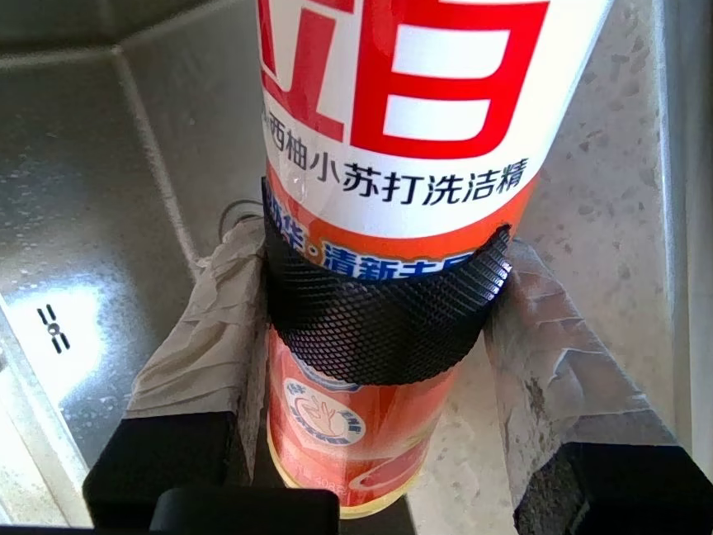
Q: Say whether the surface at x=399, y=451 is located less than 90 mm from the camera that shot this. (yes/no)
A: No
Q: camera-to-surface at x=140, y=297 minus camera-to-orange-and-white plastic detergent bottle at x=404, y=84? Answer in a sentence.
A: It's 475 mm deeper.
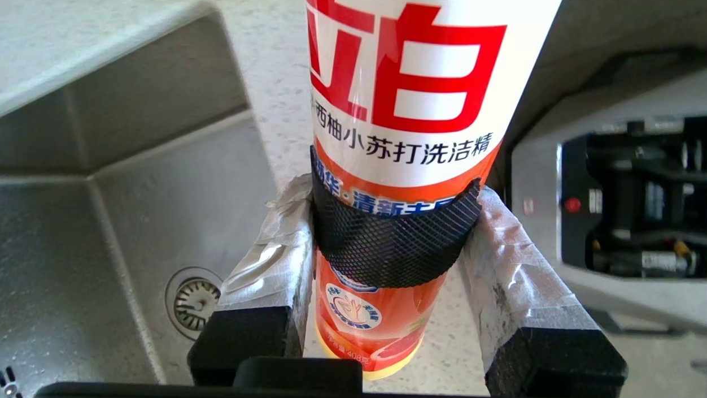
Q: Say whether the sink at x=103, y=183 is located less than 300 mm from the camera that shot this. (yes/no)
A: No
Q: camera-to-surface at x=8, y=68 minus camera-to-orange-and-white soap bottle at x=406, y=110? Answer in a sentence.
A: It's 228 mm deeper.
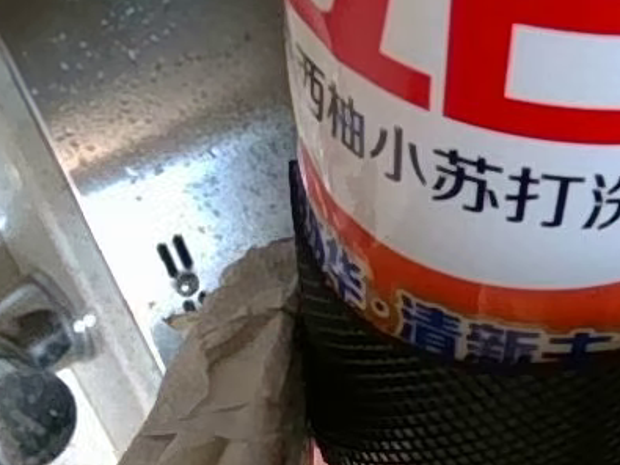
Q: Say whether the glossy orange-and-white detergent bottle at x=545, y=62 is located less than 150 mm from the camera that shot this. (yes/no)
A: Yes
Q: camera-to-surface at x=262, y=200 minus camera-to-surface at x=531, y=451? Answer in a sentence.
A: It's 404 mm deeper.
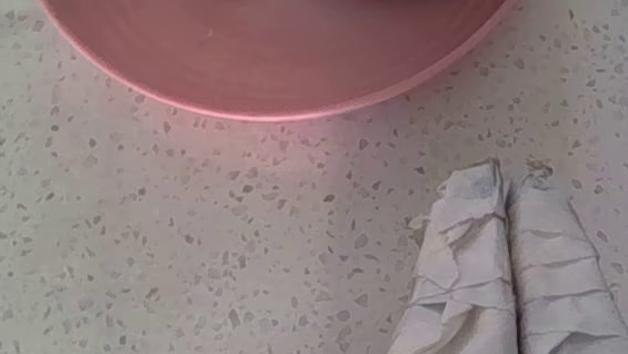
Q: Say whether the wide pink round plate at x=215, y=33 is located less than 600 mm from the camera that shot this. (yes/no)
A: Yes
